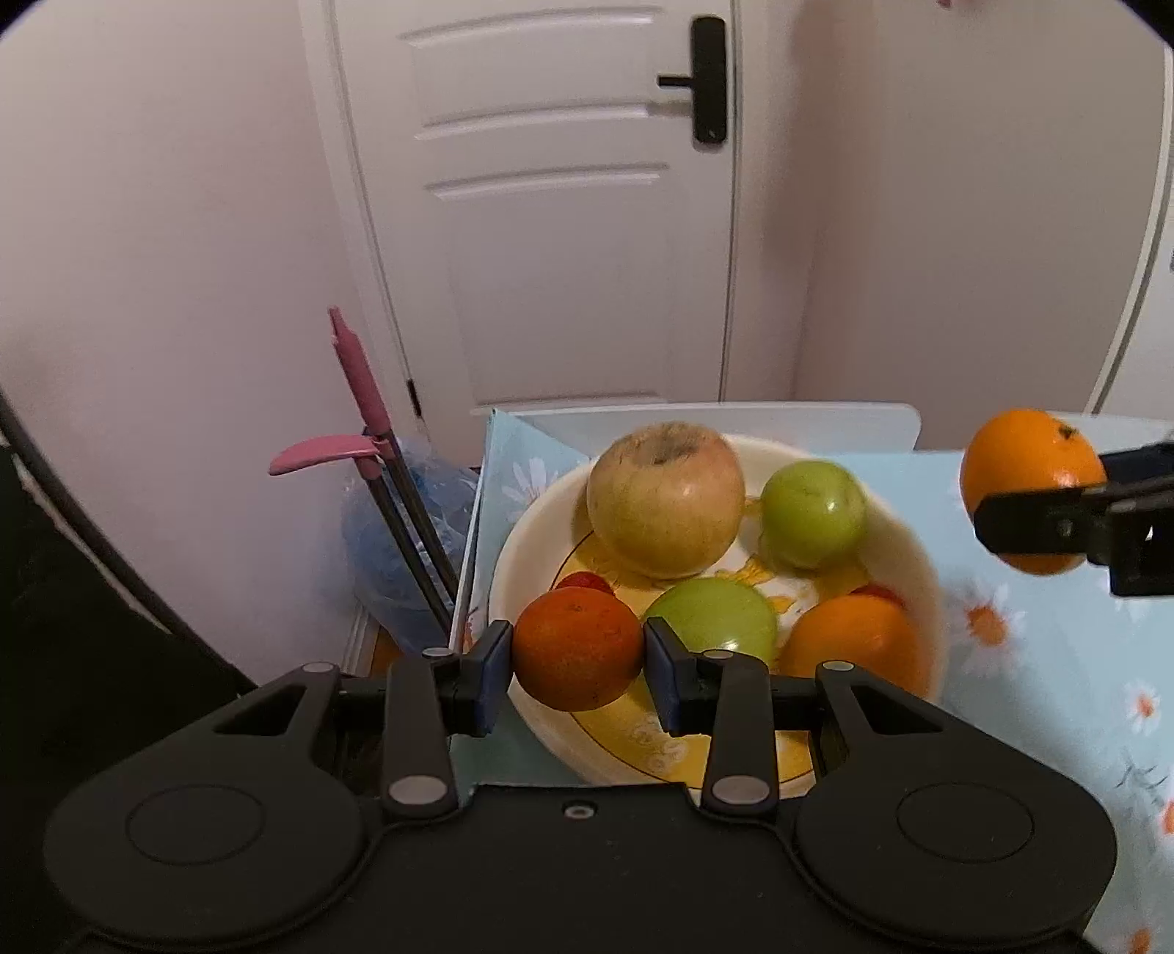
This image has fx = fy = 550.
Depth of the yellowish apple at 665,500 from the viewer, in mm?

221 mm

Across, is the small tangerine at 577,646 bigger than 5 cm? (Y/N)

N

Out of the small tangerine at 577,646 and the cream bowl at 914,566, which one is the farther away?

the cream bowl

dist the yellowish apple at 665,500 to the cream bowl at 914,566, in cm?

12.7 cm

